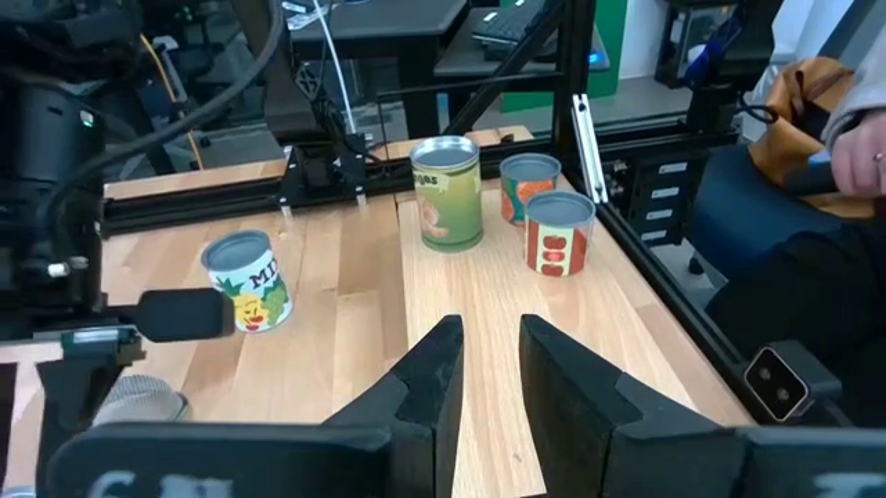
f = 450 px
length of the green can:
11.6 centimeters
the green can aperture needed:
6.1 centimeters
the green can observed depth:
42.6 centimeters
